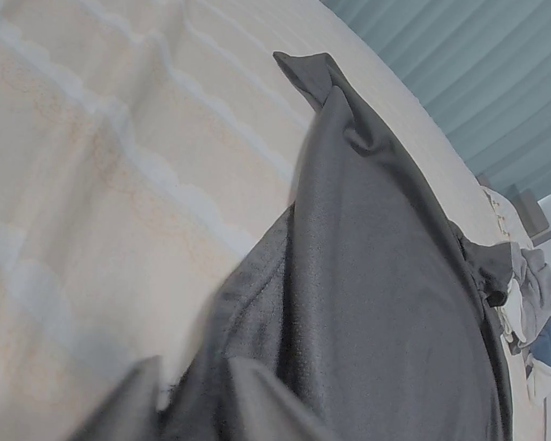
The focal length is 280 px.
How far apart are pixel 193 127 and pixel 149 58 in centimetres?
5.6

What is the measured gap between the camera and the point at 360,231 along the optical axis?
21.2 centimetres

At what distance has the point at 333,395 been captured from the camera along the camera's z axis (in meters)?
0.123

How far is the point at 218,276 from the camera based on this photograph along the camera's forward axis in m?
0.116

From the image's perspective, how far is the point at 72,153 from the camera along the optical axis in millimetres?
92

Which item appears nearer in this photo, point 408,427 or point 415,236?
point 408,427

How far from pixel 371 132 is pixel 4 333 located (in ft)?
1.039

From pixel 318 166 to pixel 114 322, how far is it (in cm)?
15.4

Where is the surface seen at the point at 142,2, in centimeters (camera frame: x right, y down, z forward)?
(-9.8, -18.4, 17.6)

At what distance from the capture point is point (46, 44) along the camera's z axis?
0.337 ft

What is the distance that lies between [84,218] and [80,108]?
0.196ft

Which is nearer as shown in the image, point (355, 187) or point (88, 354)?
point (88, 354)

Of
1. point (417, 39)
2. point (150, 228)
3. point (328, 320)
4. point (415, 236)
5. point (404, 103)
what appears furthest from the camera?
point (417, 39)

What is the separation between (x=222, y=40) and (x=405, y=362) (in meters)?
0.299

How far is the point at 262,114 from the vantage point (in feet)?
0.662

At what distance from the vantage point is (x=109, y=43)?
0.439ft

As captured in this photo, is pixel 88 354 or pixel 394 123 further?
pixel 394 123

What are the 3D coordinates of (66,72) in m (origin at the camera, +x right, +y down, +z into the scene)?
(-0.103, -0.079, 0.105)

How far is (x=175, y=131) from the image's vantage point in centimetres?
13.7

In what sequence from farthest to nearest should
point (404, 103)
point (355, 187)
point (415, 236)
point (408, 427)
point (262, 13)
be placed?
point (404, 103)
point (262, 13)
point (415, 236)
point (355, 187)
point (408, 427)

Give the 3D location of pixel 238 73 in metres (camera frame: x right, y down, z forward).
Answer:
(-0.025, -0.120, 0.211)

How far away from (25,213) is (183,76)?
13.5 centimetres

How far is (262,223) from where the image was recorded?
14.8 cm
